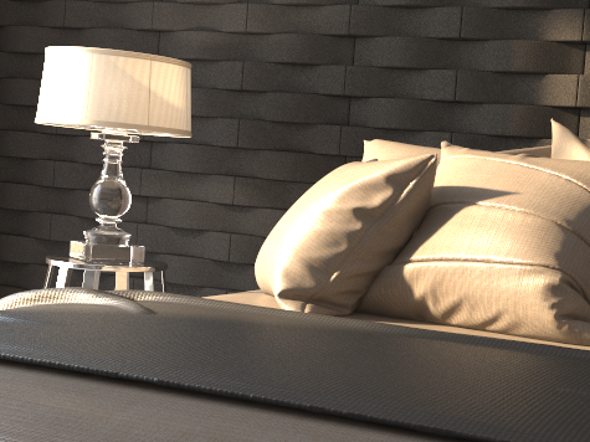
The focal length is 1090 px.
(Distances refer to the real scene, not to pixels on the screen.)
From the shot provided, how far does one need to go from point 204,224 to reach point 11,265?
3.02ft

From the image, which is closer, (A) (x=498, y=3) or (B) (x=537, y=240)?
(B) (x=537, y=240)

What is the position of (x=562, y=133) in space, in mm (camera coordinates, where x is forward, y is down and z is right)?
(2781, -229, 692)

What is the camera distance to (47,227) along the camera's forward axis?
4283 millimetres

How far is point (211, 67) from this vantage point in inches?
155

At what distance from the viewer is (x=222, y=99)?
154 inches

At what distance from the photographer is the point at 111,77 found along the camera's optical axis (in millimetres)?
3296

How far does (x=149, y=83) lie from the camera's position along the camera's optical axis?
3.33m

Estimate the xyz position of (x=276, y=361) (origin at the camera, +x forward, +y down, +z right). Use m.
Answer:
(1.71, 0.22, -0.03)

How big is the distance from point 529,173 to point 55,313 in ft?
3.40

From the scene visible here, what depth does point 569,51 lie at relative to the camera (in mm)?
3276

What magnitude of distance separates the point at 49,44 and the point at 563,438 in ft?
11.0

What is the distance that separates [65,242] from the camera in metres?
4.29

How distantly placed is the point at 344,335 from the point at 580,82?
1.59 meters

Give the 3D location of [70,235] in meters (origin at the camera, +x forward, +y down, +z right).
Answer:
(4.25, 0.05, -0.82)

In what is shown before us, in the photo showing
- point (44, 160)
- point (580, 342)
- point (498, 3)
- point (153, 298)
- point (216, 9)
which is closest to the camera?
point (580, 342)

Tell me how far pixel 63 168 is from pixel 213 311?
7.16ft

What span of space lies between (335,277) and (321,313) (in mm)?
87

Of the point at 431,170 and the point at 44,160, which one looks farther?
the point at 44,160

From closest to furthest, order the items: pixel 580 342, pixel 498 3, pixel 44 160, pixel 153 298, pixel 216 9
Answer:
pixel 580 342, pixel 153 298, pixel 498 3, pixel 216 9, pixel 44 160

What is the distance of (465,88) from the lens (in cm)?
342

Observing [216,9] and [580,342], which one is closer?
[580,342]

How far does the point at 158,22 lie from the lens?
4028 mm
